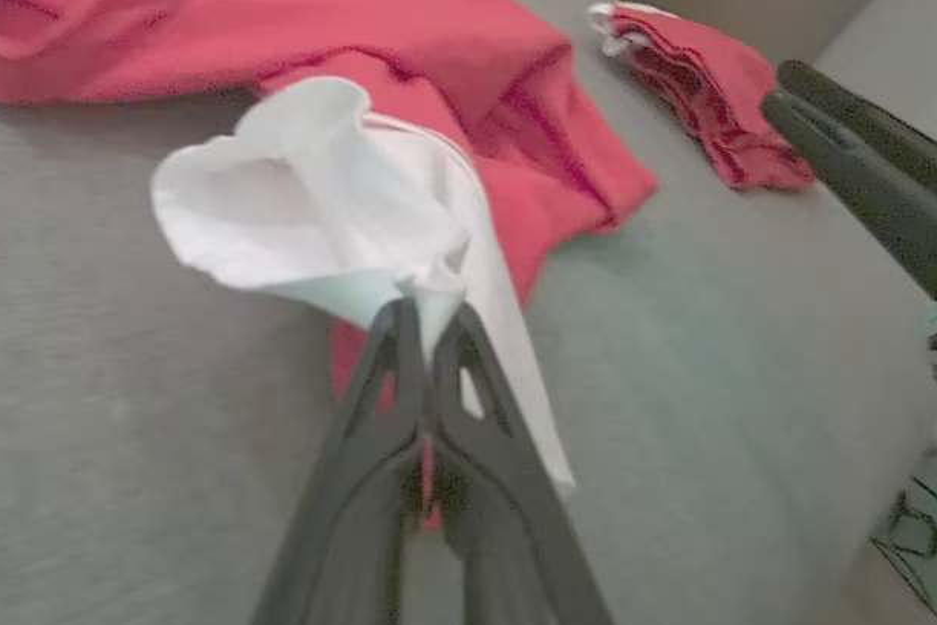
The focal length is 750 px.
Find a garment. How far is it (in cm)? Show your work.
Position in the image: (712, 78)
Edge pixels: (678, 116), (751, 48)
Size in pixels = sqrt((751 - 678)^2 + (116 - 48)^2) = 100 px
Physical size: about 6.0 cm
Depth = focal length * physical size / size in pixels = 750 * 6.0 / 100 = 45.0 cm
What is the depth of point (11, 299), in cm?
18.6
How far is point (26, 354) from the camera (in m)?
0.179
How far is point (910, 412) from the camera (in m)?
0.430
